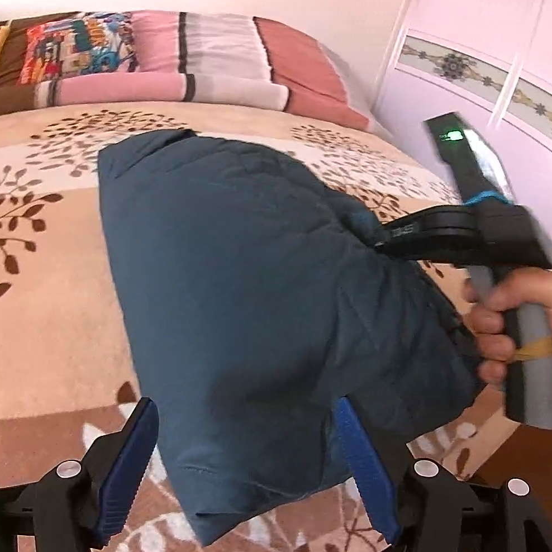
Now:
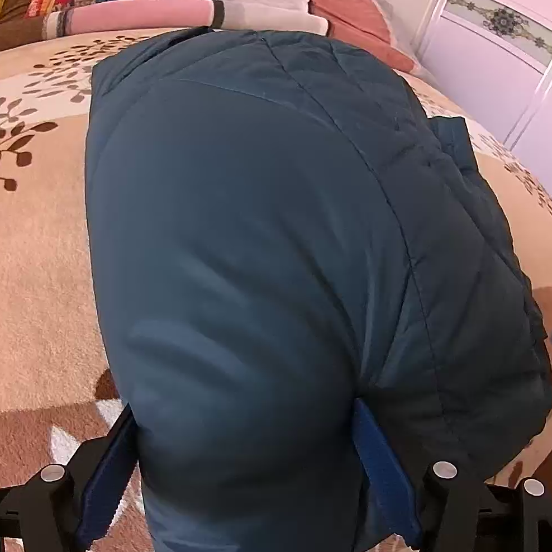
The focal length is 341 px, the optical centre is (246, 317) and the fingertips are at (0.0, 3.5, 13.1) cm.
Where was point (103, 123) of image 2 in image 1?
[116, 205]
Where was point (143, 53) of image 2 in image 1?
[144, 148]
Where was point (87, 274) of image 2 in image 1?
[104, 318]
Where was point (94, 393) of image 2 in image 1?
[116, 399]
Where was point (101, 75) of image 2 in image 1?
[107, 161]
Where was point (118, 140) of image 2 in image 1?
[132, 221]
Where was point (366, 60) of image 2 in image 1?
[299, 169]
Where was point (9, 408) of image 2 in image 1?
[49, 412]
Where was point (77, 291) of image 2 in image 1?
[97, 330]
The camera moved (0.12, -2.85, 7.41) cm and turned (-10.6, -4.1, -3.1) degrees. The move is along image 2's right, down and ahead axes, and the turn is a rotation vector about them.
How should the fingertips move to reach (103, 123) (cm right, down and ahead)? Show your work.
Same point in image 1: (116, 205)
Lens distortion: too large to triangulate
Depth by eye: about 15.9 cm
Right of the camera: about -8.2 cm
Down from the camera: about -11.1 cm
From the fingertips = (right, down, depth) - fingertips = (-8.2, -11.1, 15.9) - (0.0, 3.5, 13.1) = (-8.2, -14.6, 2.8) cm
Would the fingertips close on that exact spot? no
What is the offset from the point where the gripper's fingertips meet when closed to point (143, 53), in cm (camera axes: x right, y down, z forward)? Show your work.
Same point in image 1: (144, 148)
Lens distortion: too large to triangulate
Depth by eye: about 17.1 cm
Right of the camera: about -7.0 cm
Down from the camera: about -17.9 cm
From the fingertips = (right, down, depth) - fingertips = (-7.0, -17.9, 17.1) - (0.0, 3.5, 13.1) = (-7.0, -21.4, 4.0) cm
Would the fingertips close on that exact spot? no
